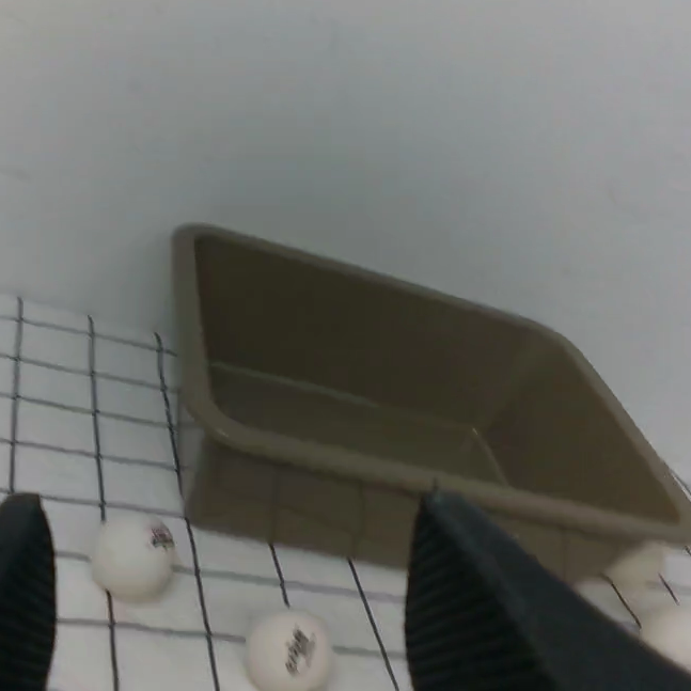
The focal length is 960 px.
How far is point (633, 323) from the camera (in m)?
0.690
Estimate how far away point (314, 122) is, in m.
0.580
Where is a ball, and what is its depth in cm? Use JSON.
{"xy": [289, 655], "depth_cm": 42.5}
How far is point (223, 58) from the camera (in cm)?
55.2
